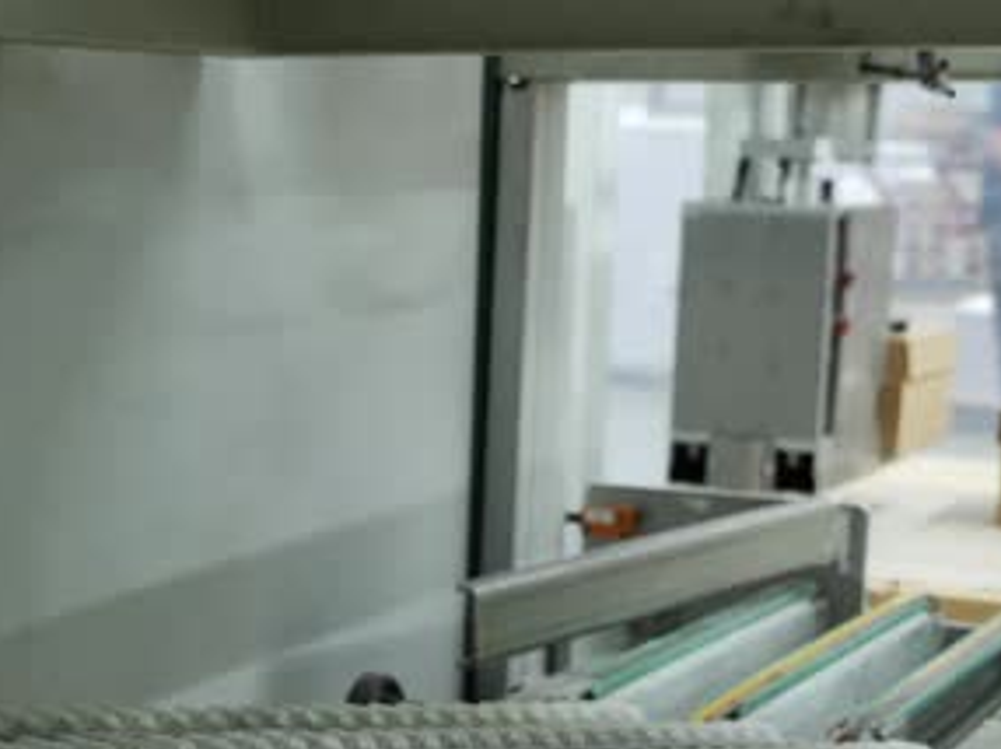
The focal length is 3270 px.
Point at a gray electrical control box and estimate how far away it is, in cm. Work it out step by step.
Location: (782, 344)
Edge pixels: (757, 488), (803, 208)
Span in the image = sqrt((803 - 757)^2 + (488 - 208)^2) = 284 px
Physical span: about 34.3 cm
Depth = focal length * physical span / span in the image = 3270 * 34.3 / 284 = 394.9 cm
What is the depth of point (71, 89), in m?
2.95
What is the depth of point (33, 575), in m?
2.96
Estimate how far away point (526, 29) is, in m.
2.56
